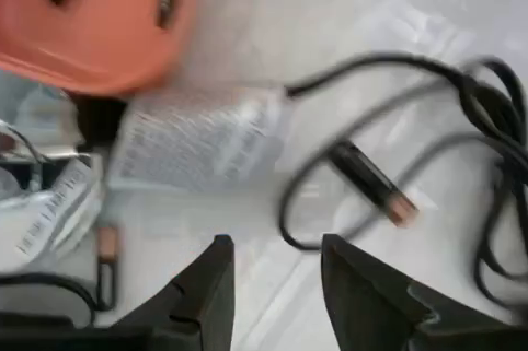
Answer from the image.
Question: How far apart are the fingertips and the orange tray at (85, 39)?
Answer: I'd put it at 140 millimetres.

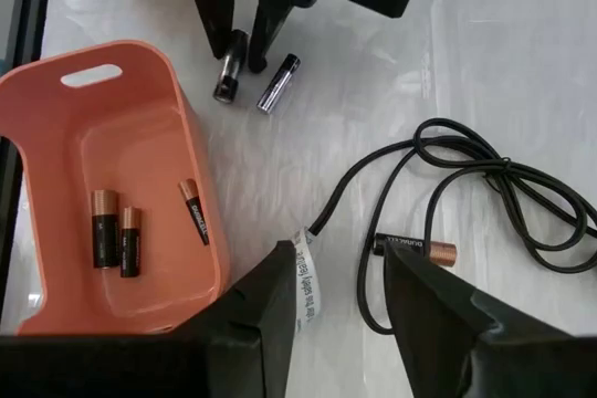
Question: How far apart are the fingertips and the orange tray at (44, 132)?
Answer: I'd put it at 212 millimetres.

